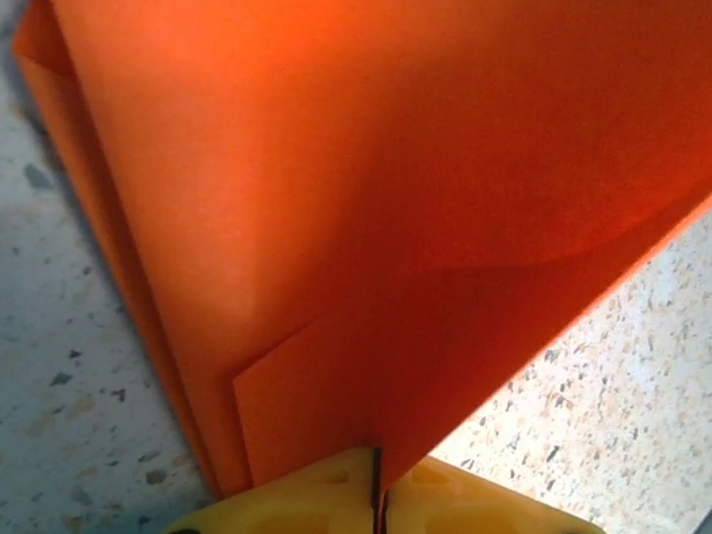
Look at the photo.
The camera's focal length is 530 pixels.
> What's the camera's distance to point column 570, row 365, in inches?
about 5.2 in
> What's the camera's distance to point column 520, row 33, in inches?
about 2.8 in
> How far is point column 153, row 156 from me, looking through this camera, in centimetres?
about 6.1 cm
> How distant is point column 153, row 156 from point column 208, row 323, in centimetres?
about 2.2 cm
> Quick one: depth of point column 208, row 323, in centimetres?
about 6.9 cm
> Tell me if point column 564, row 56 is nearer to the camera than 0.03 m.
no
